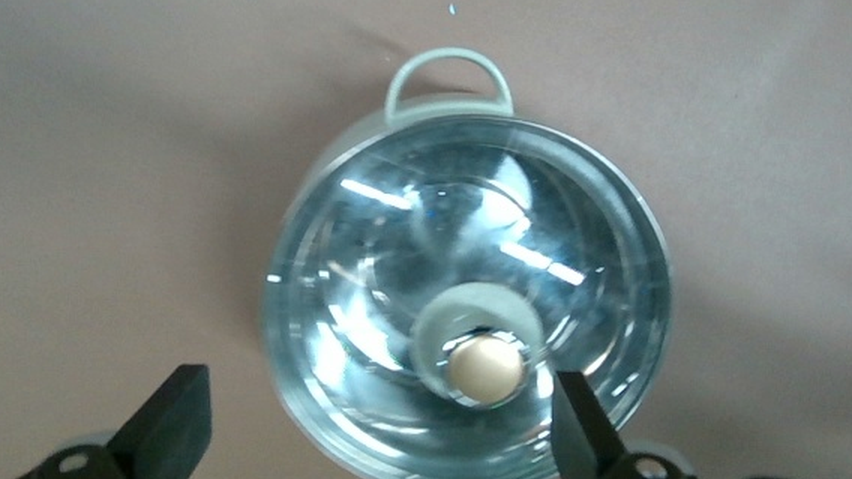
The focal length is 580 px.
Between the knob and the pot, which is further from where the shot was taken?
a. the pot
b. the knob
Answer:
a. the pot
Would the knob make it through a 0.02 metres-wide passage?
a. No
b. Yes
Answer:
a. No
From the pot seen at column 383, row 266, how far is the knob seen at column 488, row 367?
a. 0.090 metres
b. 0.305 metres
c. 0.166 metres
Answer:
c. 0.166 metres
